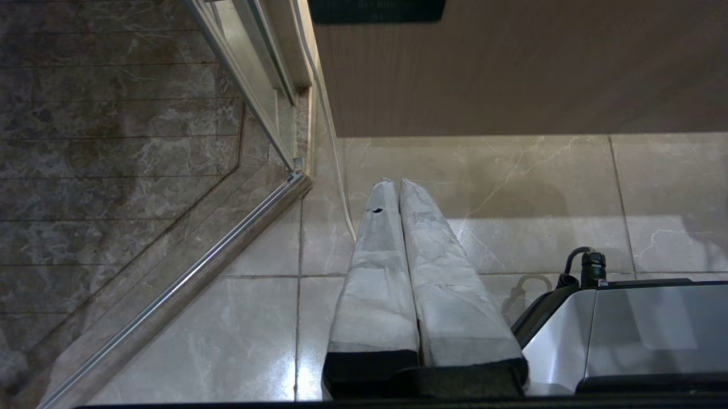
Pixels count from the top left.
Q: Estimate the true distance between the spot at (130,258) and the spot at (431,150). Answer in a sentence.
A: I get 555 millimetres.
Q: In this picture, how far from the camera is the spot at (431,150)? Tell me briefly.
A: Depth: 688 millimetres.
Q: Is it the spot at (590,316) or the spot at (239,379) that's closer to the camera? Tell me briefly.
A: The spot at (590,316), it seems.
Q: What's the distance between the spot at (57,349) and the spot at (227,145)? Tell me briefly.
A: 422 millimetres
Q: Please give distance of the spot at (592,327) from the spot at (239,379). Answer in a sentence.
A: The distance is about 498 millimetres.
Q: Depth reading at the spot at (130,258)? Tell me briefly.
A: Depth: 613 millimetres.
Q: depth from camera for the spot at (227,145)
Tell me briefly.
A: Around 675 millimetres.
